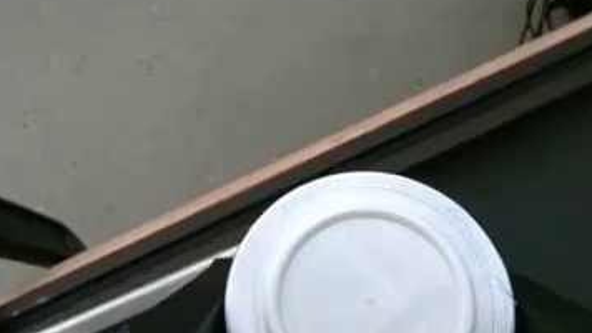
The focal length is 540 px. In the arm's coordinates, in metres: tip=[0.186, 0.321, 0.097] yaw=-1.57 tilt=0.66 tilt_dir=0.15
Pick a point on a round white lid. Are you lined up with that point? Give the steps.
Round white lid: pixel (371, 310)
Where the gripper would land if lowered straight down: (356, 295)
Offset right in the image: about 0.003 m
Offset up in the image: about -0.006 m
Image right, in the arm's axes = (cos(yaw), sin(yaw)) = (cos(-1.57), sin(-1.57)) = (0.001, -1.000)
Image up, in the arm's axes = (-sin(yaw), cos(yaw)) = (1.000, 0.001)
Move = offset right * image right + offset up * image up = 0.003 * (0.001, -1.000) + (-0.006) * (1.000, 0.001) = (-0.006, -0.003) m
Goal = tip + move = (0.186, 0.321) + (-0.006, -0.003) = (0.180, 0.318) m
Length of the move = sqrt((-0.006)^2 + (-0.003)^2) = 0.007 m
Lined up (within 0.02 m)? 0.007 < 0.02, so yes
